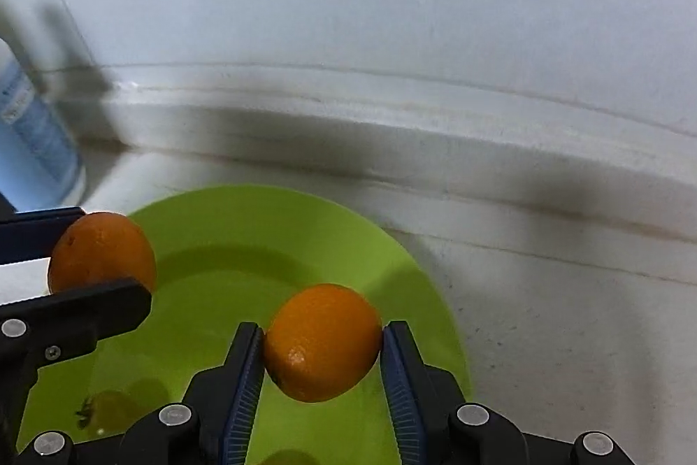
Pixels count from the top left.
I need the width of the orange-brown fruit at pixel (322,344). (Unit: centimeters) That'd be about 3.3 cm.
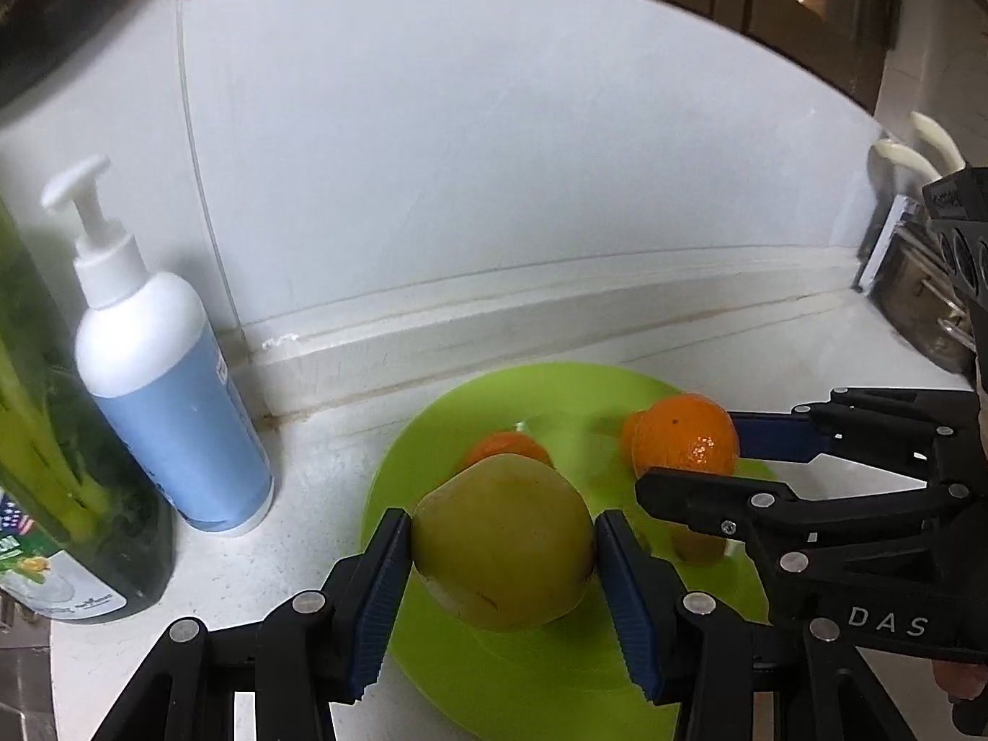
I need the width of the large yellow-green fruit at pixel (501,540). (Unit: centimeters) That'd be about 4.5 cm.
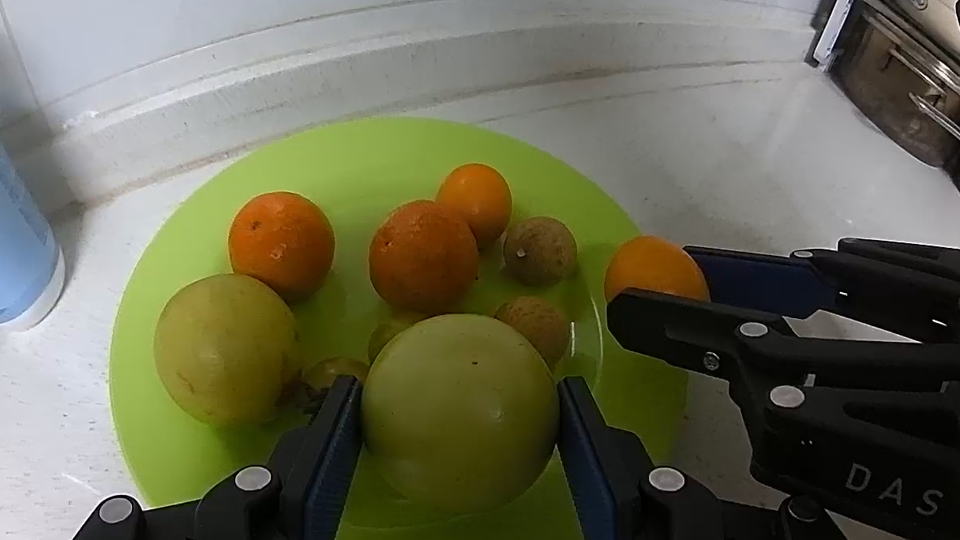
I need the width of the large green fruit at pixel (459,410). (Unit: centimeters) That'd be about 4.3 cm.
